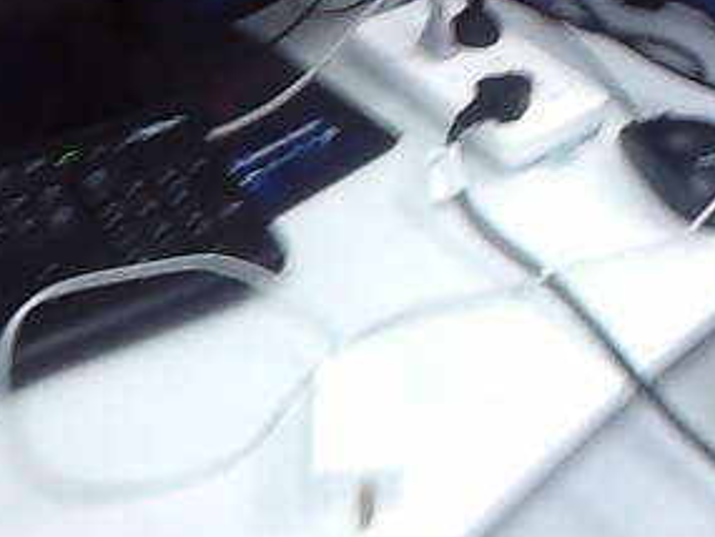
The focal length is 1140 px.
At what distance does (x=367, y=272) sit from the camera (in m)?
0.665

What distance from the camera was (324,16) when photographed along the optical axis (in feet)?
2.925

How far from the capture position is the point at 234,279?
2.101ft

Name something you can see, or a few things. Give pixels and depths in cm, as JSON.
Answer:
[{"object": "mouse", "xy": [691, 166], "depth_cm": 68.8}]

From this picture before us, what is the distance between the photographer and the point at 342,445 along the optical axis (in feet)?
1.794

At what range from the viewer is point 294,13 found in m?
0.894

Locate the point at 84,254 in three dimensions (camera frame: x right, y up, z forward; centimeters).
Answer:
(-14.9, 0.8, 63.6)

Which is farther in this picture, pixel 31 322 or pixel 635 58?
pixel 635 58

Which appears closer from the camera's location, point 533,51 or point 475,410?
point 475,410

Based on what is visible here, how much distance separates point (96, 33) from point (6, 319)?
208mm

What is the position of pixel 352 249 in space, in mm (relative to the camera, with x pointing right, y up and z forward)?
(-3, 11, 679)

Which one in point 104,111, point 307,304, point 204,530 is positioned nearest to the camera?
point 204,530

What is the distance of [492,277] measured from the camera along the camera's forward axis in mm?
659

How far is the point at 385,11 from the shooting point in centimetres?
89.1

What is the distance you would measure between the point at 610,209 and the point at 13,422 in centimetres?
36.9

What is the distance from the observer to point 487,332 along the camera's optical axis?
62.4 cm

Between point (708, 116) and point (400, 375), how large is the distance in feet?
1.111

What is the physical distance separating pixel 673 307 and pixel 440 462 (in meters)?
0.177
